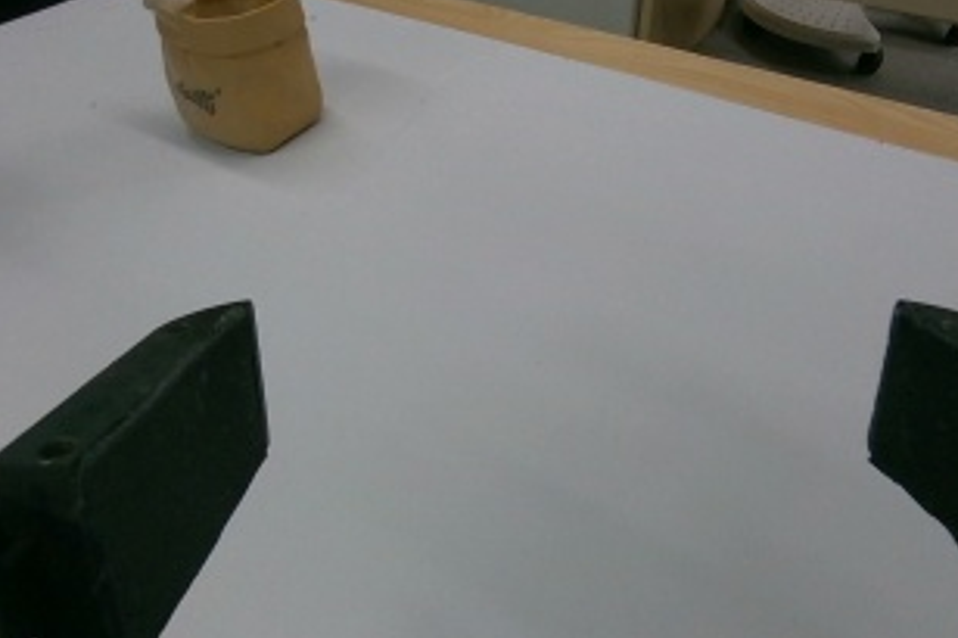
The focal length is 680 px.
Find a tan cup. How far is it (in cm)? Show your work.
Location: (237, 60)
Edges: (166, 77), (309, 44)
Apparent size = sqrt((309 - 166)^2 + (77 - 44)^2) = 147 px
Physical size ≈ 7.7 cm
Depth = focal length * physical size / apparent size = 680 * 7.7 / 147 = 35.6 cm
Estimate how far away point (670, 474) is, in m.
0.226
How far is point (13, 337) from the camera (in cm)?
27.7
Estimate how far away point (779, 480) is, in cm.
22.3
